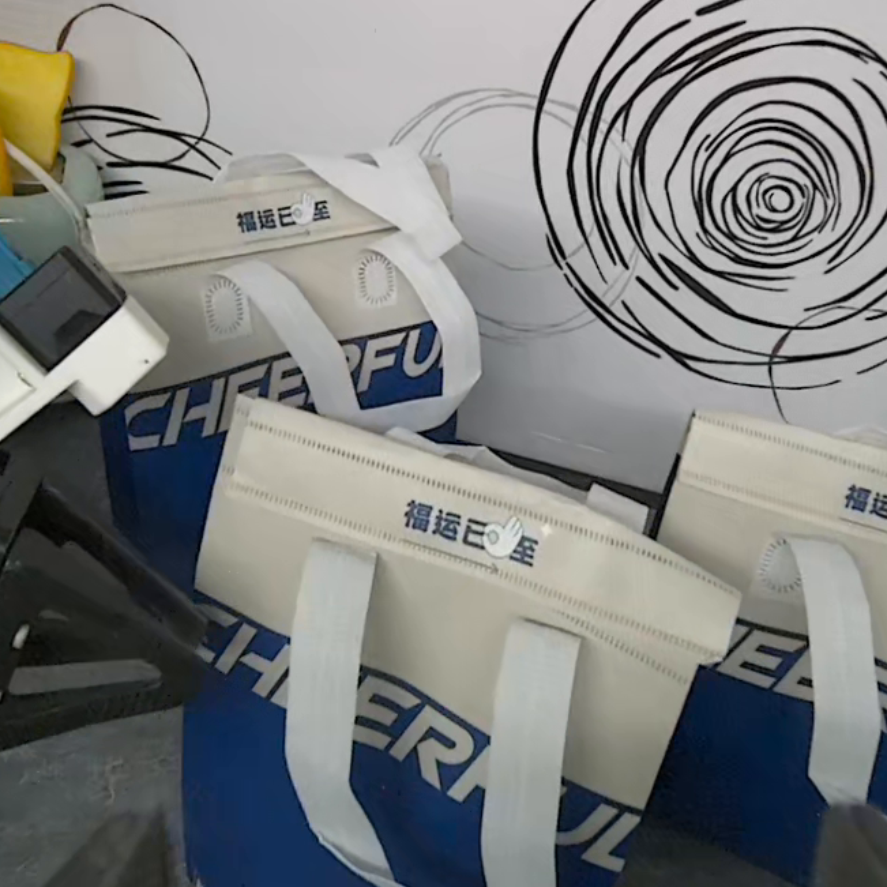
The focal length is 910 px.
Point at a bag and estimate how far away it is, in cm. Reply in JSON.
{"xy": [462, 642], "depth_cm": 31.5}
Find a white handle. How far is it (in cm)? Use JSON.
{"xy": [536, 681], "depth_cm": 30.5}
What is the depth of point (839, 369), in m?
0.678
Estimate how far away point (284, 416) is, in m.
0.318
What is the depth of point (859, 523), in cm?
38.2
